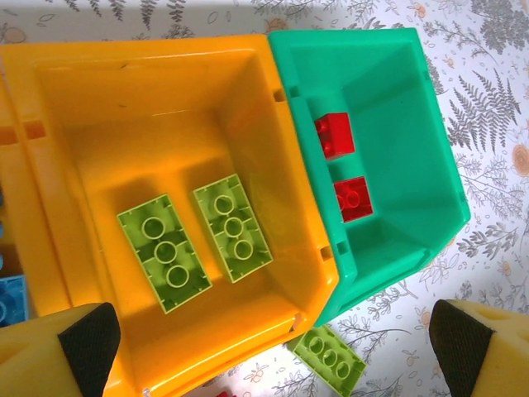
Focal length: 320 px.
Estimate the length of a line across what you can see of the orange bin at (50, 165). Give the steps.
True size ≈ 17.7 cm
Opposite edges: (114, 42), (211, 377)
Apparent size = √((211 - 114)² + (377 - 42)²) = 349 px
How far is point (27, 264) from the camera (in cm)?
11.9
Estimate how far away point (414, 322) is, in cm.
29.7
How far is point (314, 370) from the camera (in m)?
0.235
